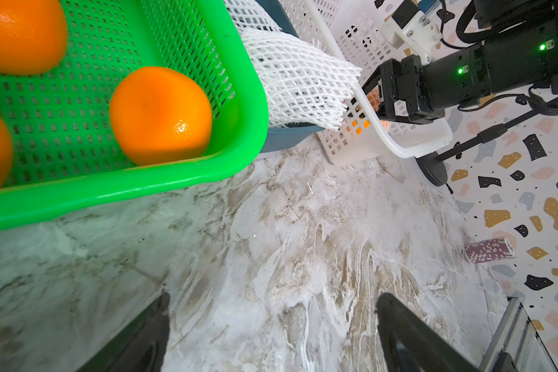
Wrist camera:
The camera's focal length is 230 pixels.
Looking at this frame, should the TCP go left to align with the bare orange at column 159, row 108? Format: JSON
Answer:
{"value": true}
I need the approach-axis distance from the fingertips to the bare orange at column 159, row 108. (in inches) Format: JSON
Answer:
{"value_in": 3.6}
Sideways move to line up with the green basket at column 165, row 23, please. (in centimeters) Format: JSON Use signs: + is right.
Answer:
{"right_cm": -10.5}
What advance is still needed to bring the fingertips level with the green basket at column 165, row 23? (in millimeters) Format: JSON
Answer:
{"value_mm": 201}
